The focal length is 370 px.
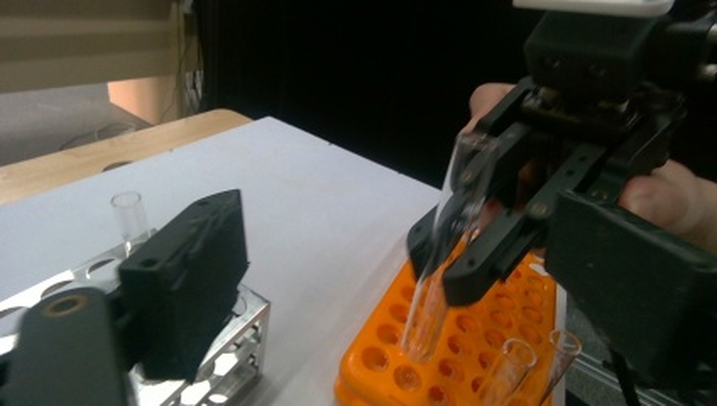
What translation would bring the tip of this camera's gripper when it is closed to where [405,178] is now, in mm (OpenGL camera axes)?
(60, 44, -433)

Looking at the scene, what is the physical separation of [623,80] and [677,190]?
0.167ft

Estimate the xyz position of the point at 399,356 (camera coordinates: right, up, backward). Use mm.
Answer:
(27, -98, -234)

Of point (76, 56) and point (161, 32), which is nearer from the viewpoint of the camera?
point (76, 56)

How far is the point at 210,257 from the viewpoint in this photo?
0.08 m

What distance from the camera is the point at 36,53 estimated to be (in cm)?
126.1

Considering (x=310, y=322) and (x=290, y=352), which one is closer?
(x=290, y=352)

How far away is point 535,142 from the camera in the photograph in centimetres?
17.6

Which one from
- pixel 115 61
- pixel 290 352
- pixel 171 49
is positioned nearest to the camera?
pixel 290 352

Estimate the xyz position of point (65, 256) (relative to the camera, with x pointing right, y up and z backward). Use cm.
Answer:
(-24.3, -4.4, -30.2)

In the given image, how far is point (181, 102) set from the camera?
5.612ft

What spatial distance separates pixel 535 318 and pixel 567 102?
0.638 feet

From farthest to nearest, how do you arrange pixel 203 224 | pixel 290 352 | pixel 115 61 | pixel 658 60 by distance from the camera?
pixel 115 61 > pixel 290 352 > pixel 658 60 > pixel 203 224

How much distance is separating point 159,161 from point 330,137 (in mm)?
947

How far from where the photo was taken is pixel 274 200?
432mm

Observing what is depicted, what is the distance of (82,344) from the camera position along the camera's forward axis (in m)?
0.06

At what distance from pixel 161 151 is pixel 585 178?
511 mm

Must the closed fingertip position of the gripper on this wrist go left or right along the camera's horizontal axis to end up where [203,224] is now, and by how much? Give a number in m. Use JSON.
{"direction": "left", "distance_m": 0.044}

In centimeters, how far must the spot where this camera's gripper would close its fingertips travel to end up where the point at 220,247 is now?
5.0

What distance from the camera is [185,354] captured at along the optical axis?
0.07 metres

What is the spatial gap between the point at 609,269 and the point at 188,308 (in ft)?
0.28

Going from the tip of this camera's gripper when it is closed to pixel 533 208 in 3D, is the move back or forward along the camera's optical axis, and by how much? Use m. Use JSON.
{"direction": "forward", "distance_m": 0.026}

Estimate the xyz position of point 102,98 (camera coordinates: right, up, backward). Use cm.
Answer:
(-143.5, 58.6, -204.1)

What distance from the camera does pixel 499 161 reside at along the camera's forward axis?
0.551 feet

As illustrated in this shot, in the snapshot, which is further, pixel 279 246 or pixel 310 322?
pixel 279 246

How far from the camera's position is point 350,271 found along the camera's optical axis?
36.1 cm

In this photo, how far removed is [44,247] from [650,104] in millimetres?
422
